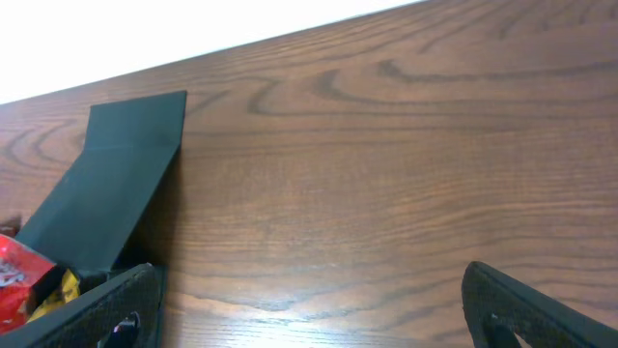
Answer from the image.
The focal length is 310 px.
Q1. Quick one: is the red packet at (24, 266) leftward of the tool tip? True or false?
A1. True

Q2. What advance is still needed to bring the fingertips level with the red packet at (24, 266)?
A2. About 18.5 centimetres

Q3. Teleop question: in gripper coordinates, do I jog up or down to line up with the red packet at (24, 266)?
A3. Down

